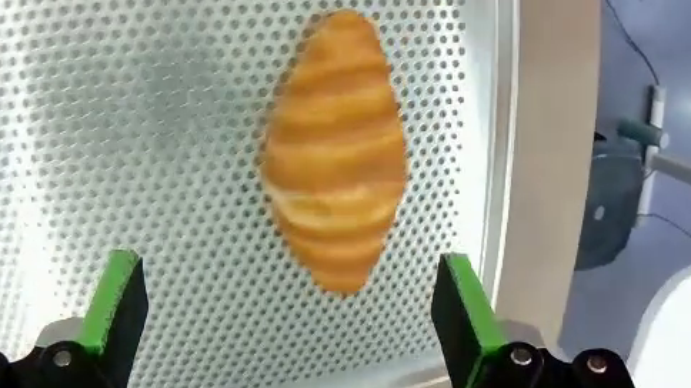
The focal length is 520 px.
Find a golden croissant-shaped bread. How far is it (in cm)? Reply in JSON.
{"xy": [334, 150], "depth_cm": 22.6}
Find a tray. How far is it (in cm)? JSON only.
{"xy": [54, 79], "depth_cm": 23.1}
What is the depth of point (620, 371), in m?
0.077
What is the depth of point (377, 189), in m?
0.228
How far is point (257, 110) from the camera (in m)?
0.260
